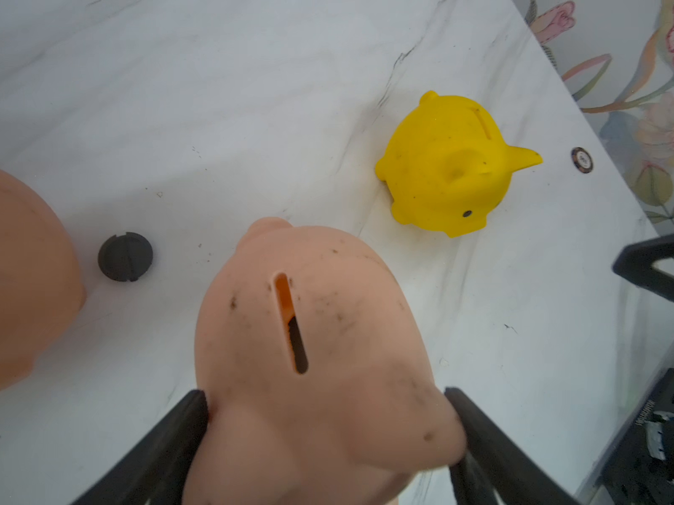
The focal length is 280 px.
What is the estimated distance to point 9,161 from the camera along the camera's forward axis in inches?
7.72

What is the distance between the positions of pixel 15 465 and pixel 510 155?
0.387 meters

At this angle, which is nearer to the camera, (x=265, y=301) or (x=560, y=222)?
(x=265, y=301)

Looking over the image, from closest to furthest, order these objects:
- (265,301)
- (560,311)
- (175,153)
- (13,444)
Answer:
1. (265,301)
2. (13,444)
3. (175,153)
4. (560,311)

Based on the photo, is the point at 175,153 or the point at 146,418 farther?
the point at 175,153

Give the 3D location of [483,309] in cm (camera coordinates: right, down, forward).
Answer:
(15.8, 5.7, 31.5)

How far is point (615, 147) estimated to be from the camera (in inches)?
19.96

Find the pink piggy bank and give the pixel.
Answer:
(340, 306)

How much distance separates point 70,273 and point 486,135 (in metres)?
0.295

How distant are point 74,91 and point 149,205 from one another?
0.359ft

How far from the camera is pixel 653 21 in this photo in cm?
42.4

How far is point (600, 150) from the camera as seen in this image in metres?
0.461

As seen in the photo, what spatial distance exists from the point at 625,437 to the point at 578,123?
0.409m

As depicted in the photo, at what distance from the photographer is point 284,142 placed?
0.277 m

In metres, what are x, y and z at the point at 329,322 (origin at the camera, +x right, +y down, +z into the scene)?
(-0.002, 0.019, 0.085)

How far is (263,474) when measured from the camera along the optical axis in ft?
0.225

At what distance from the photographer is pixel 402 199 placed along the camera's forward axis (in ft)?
0.865

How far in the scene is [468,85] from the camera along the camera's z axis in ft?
1.293
